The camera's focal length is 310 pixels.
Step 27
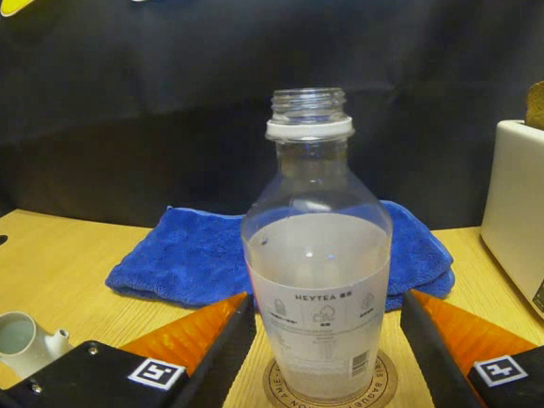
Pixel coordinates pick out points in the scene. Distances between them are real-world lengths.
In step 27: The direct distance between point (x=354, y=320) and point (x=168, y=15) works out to 0.383 metres.
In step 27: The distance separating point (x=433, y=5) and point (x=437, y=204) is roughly 0.270 metres.
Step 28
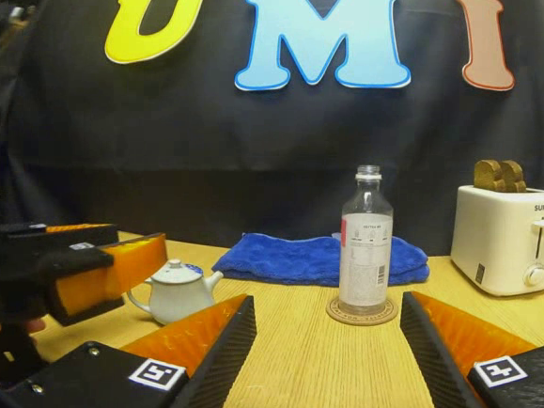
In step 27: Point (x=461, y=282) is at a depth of 0.226 metres.
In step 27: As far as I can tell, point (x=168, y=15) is 0.275 metres from the camera.
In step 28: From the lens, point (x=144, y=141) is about 0.603 metres away.
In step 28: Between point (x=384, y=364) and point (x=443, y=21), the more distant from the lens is point (x=443, y=21).
